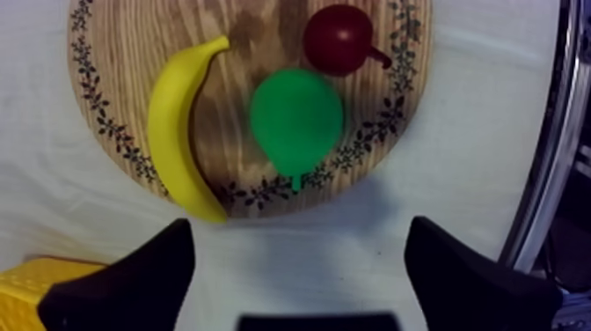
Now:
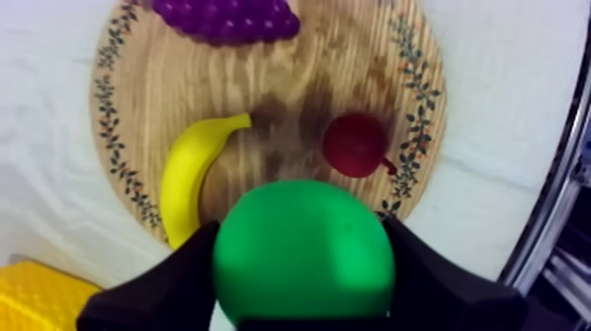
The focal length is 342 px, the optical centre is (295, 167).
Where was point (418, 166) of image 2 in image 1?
[413, 55]
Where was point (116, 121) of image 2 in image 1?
[97, 79]
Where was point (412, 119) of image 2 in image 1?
[395, 6]
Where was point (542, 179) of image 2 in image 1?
[550, 60]
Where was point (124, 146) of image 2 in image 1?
[108, 102]
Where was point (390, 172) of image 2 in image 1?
[385, 66]
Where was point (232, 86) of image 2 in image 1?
[205, 13]
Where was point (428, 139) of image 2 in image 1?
[418, 24]
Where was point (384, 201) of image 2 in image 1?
[386, 98]
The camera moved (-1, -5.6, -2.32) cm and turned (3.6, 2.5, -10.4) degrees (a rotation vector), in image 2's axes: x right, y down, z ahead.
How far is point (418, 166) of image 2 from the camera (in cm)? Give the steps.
In image 1: (413, 55)
Lens distortion: too large to triangulate
Depth ≈ 28.5 cm
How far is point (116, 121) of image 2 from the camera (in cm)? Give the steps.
In image 1: (97, 79)
Lens distortion: too large to triangulate
Depth ≈ 30.2 cm
